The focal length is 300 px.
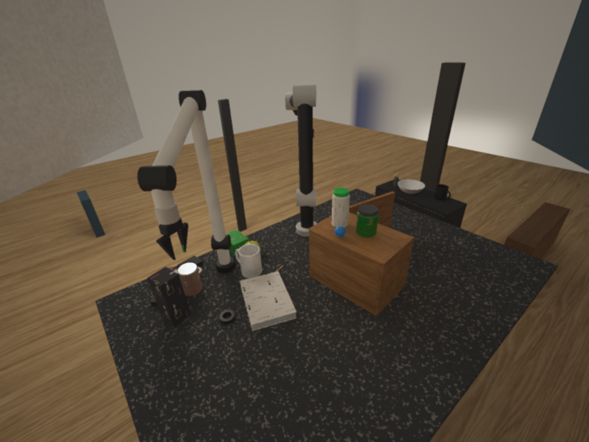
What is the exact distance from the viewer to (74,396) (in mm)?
1498

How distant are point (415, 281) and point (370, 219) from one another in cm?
37.2

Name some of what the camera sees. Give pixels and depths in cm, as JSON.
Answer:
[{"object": "book", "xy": [267, 300], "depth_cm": 109.8}, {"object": "jar", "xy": [367, 220], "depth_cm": 103.1}, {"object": "can", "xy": [190, 279], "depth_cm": 113.7}]

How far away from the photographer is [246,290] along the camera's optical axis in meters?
1.15

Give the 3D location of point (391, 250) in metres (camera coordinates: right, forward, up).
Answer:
(0.322, 0.999, -0.099)

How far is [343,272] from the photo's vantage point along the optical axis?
1091mm

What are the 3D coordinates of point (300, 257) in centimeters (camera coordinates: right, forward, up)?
(2.8, 136.5, -16.6)

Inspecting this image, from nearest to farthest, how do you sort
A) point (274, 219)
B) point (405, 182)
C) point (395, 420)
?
point (395, 420) < point (405, 182) < point (274, 219)

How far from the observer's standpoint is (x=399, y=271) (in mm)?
1071

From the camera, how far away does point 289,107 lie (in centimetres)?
157.5

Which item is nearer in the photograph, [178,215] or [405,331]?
[178,215]

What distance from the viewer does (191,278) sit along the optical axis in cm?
113.6

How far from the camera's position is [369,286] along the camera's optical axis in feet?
3.36

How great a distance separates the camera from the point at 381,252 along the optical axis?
0.99 meters

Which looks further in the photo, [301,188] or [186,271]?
[301,188]

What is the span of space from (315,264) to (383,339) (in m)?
0.37

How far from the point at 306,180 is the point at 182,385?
92.3cm

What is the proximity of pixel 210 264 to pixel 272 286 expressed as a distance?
13.90 inches
